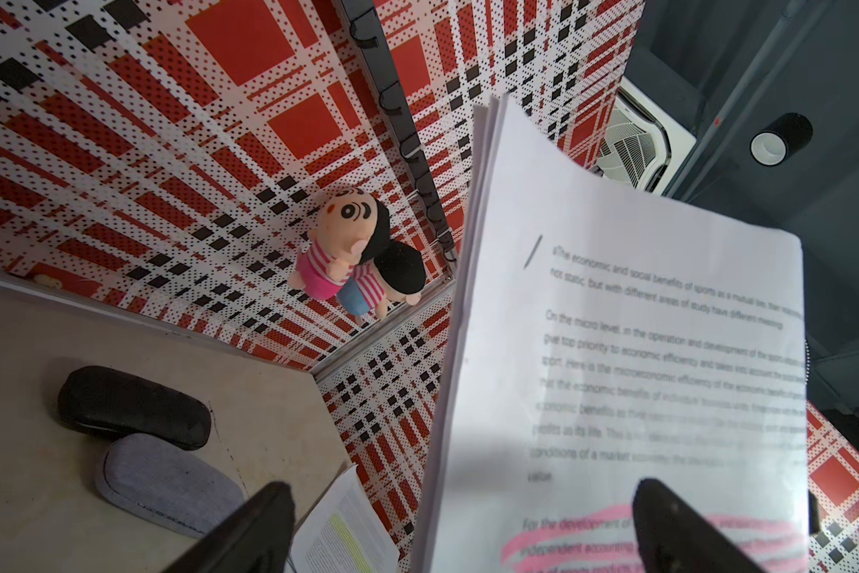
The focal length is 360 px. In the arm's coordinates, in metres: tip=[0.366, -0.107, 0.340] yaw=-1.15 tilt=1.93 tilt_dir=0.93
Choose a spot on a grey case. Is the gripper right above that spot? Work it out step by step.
Grey case: at (152, 477)
Going straight down, the gripper lands at: (424, 530)
Error right in the picture: about -0.124 m
Error up in the picture: about 0.261 m
Picture right, in the arm's axes = (cos(yaw), sin(yaw)) = (cos(-1.15), sin(-1.15)) = (0.408, -0.913)
Picture up, in the arm's axes = (-sin(yaw), cos(yaw)) = (0.913, 0.408)
Move = error right * picture right + error up * picture up = -0.124 * (0.408, -0.913) + 0.261 * (0.913, 0.408) = (0.188, 0.220) m
Target = tip + move = (0.366, -0.107) + (0.188, 0.220) = (0.554, 0.113) m
Length of the move = sqrt(0.188^2 + 0.220^2) = 0.289 m
Lined up (within 0.02 m)? 0.289 >= 0.02, so no
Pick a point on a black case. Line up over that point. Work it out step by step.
Black case: at (110, 403)
Going straight down, the gripper lands at: (424, 530)
Error right in the picture: about -0.206 m
Error up in the picture: about 0.261 m
Picture right, in the arm's axes = (cos(yaw), sin(yaw)) = (cos(-1.15), sin(-1.15)) = (0.408, -0.913)
Picture up, in the arm's axes = (-sin(yaw), cos(yaw)) = (0.913, 0.408)
Move = error right * picture right + error up * picture up = -0.206 * (0.408, -0.913) + 0.261 * (0.913, 0.408) = (0.154, 0.295) m
Target = tip + move = (0.366, -0.107) + (0.154, 0.295) = (0.520, 0.188) m
Length of the move = sqrt(0.154^2 + 0.295^2) = 0.333 m
Lined up before the move (within 0.02 m)? 0.333 >= 0.02, so no
